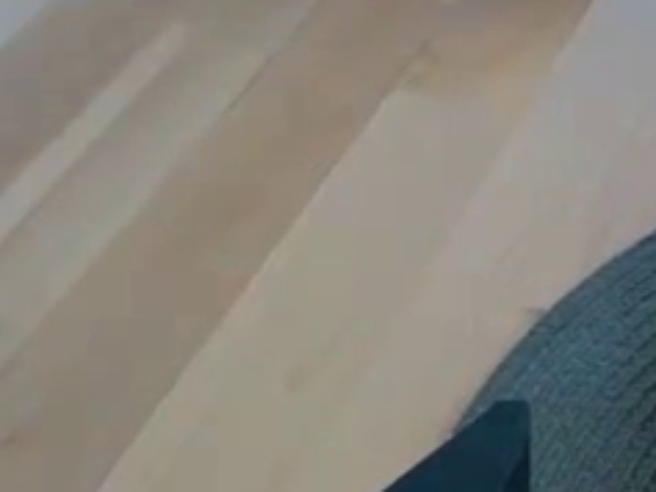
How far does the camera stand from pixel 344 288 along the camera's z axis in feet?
0.918

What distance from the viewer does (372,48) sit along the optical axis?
338 mm

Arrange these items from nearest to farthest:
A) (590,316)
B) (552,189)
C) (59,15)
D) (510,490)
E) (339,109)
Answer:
(510,490) → (590,316) → (552,189) → (339,109) → (59,15)

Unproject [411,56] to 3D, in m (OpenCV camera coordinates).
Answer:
(0.031, -0.069, 0.334)

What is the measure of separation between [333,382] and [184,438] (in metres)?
0.043

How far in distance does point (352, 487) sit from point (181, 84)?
0.545 ft

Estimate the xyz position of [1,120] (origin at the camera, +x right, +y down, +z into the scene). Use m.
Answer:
(-0.108, -0.042, 0.342)

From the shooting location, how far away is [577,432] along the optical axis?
23.8 centimetres

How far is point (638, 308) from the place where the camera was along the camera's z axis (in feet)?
0.843

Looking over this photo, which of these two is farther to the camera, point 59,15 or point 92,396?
point 59,15

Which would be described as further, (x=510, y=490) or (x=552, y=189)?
(x=552, y=189)

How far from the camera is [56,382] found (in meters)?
0.278

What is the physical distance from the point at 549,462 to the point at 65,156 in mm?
193

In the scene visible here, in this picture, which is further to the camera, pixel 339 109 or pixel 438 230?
pixel 339 109

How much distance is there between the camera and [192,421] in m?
0.263

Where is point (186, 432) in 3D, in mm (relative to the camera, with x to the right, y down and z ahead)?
(-38, 52, 261)

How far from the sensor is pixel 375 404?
0.840 feet

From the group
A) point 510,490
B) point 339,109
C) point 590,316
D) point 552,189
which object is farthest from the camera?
point 339,109

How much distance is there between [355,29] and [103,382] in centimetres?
15.8

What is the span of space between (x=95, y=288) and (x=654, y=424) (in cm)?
17.3

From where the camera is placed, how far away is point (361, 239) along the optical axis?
0.951ft

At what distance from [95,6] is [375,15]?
0.106m

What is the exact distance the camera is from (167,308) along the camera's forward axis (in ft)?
0.939
